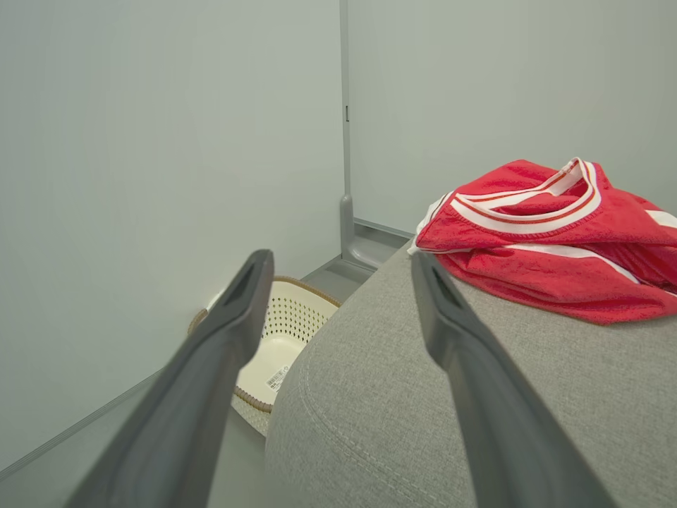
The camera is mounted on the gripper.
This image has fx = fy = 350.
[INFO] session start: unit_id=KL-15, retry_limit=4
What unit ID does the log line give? KL-15
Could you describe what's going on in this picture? A crumpled red piece of clothing with white stripes lies on a grey fabric-covered seat or cushion. Below and to the left, a cream-coloured basket with small holes sits on the floor, with plain pale walls or panels behind. Two dark grey gripper fingers reach in from the bottom of the view.
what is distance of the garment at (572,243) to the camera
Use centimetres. 31
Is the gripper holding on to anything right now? No, its fingers are open with nothing between them.
